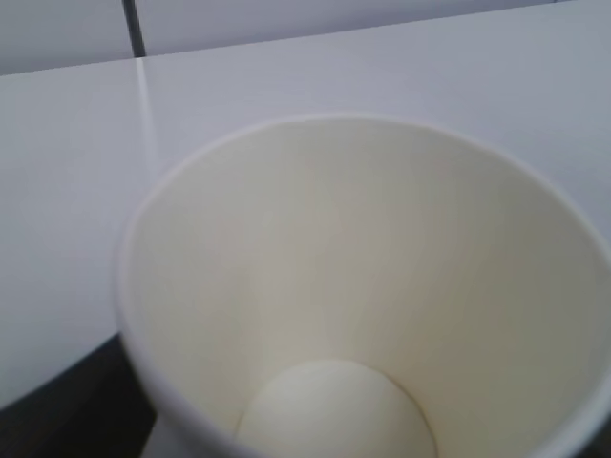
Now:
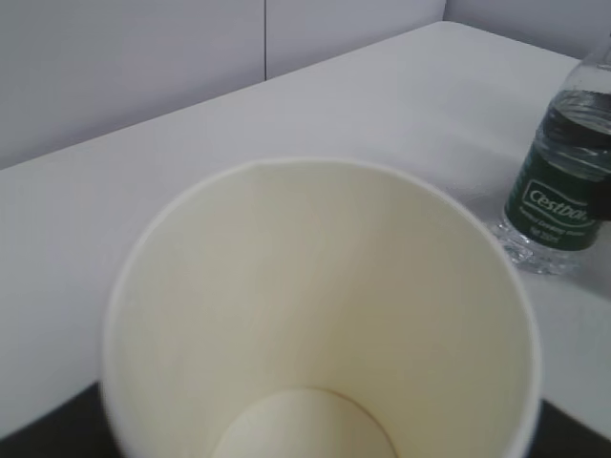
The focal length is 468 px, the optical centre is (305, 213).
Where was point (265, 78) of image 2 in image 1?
[555, 0]
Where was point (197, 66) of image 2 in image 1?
out of view
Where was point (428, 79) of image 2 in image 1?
out of view
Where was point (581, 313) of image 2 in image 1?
out of view
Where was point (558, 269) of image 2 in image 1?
out of view
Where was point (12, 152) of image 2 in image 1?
[289, 27]
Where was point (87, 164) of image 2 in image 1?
[358, 47]
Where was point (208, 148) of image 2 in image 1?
[490, 50]
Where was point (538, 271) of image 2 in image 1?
out of view
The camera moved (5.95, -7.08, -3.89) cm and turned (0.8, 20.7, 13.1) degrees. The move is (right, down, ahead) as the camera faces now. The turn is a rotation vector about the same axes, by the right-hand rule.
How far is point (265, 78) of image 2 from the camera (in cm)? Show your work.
Match in image 1: (555, 0)
Lens distortion: small
With the camera's turn undone = (555, 0) rotated by (-0.8, -20.7, -13.1) degrees = (320, 0)
Shift in y = 0 - 78 = -78 px
Pixels from centre = 0 - 213 = -213 px
Depth = (focal length * move down - pixels from centre * move ahead) / shift = (468 * (-7.08) - (-213) * (-3.89)) / (-78) = (-3313.44 - 828.57) / (-78) = -4142.01 / (-78) = 53.1 cm
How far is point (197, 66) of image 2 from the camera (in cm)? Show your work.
Match in image 1: out of view, so can't triangulate
Depth by eye ~ 46.3 cm
